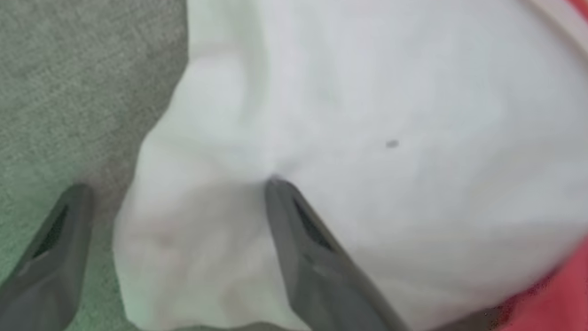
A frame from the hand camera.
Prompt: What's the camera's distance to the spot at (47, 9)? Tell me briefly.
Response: The camera is 99 mm from the spot at (47, 9).

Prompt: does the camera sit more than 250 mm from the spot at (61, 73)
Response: no

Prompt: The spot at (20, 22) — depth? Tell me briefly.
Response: 97 mm, roughly.

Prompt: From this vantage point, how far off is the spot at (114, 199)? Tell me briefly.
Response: I'd say 112 mm.

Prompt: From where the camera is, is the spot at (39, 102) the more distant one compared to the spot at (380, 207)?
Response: no

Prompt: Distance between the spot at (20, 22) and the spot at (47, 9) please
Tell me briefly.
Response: Looks like 8 mm.

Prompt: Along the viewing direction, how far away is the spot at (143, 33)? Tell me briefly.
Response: Its depth is about 109 mm.

